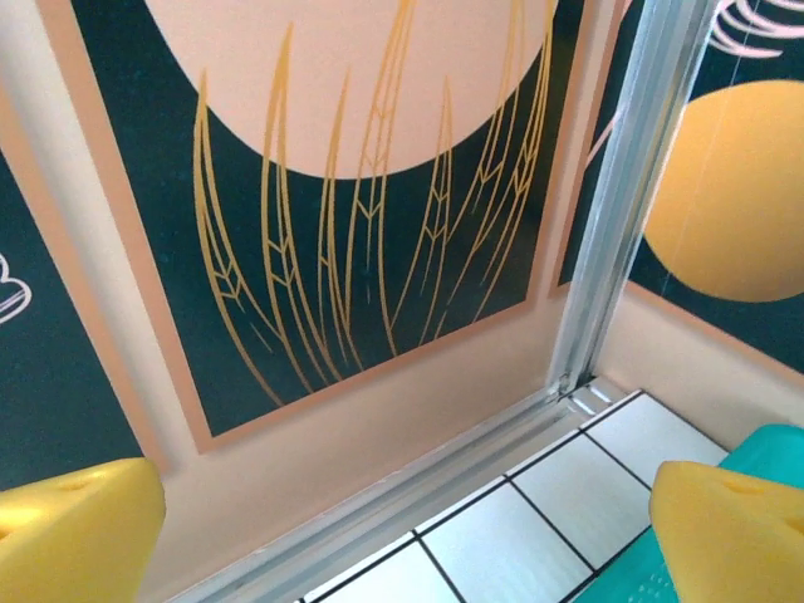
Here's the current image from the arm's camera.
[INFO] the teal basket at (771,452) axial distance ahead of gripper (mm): 205
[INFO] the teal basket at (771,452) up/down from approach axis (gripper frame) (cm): down by 18.3
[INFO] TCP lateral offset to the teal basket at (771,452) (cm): right by 26.8
